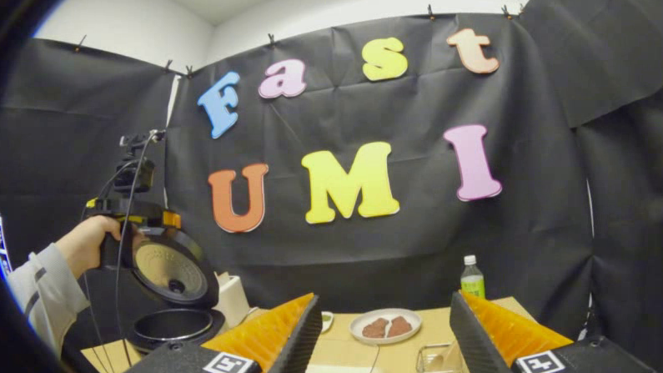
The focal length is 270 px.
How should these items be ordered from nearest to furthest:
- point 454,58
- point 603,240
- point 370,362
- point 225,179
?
point 370,362 < point 603,240 < point 454,58 < point 225,179

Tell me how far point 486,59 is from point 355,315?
4.015 ft

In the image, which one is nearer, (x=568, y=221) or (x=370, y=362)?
(x=370, y=362)

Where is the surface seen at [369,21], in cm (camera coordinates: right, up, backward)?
(14.1, 90.9, -106.6)

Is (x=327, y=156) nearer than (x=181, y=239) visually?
No

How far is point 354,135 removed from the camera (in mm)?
1013

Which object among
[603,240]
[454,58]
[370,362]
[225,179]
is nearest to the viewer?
[370,362]

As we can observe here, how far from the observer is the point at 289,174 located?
3.435 feet

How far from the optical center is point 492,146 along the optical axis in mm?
810

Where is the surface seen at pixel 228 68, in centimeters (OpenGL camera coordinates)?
(-57.8, 69.6, -123.2)

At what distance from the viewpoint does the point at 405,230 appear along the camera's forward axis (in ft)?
2.893

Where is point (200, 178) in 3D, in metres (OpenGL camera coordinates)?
(-0.622, 0.042, -1.162)

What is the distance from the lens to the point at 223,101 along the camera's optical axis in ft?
3.935

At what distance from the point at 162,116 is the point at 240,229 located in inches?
33.01

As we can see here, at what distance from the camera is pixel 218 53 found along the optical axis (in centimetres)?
191.1

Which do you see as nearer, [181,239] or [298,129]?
[181,239]

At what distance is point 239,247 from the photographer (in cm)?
105.1

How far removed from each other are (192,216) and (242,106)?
615 millimetres

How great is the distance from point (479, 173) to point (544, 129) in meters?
0.352

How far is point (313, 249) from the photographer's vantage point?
96.6cm

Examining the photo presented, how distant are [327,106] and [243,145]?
1.342 feet

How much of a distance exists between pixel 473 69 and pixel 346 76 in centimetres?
53.2

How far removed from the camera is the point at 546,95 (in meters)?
0.752
